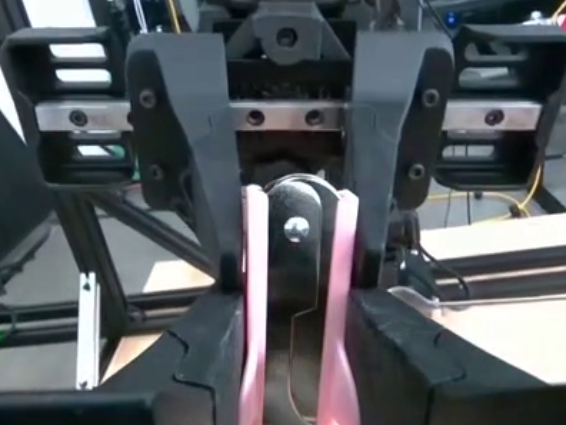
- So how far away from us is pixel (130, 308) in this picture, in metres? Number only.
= 0.639
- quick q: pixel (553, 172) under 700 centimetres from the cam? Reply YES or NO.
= YES.
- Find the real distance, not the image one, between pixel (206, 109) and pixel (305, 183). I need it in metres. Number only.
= 0.040
